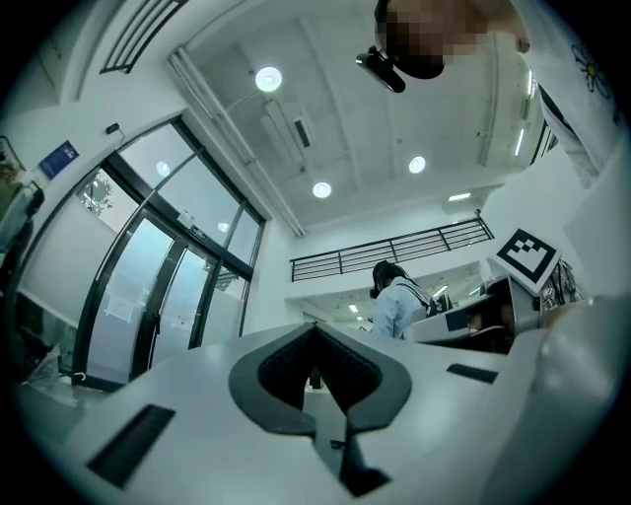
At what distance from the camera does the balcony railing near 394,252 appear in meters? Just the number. 3.78
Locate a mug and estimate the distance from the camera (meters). not in view
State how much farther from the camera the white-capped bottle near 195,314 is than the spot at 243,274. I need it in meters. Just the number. not in the image
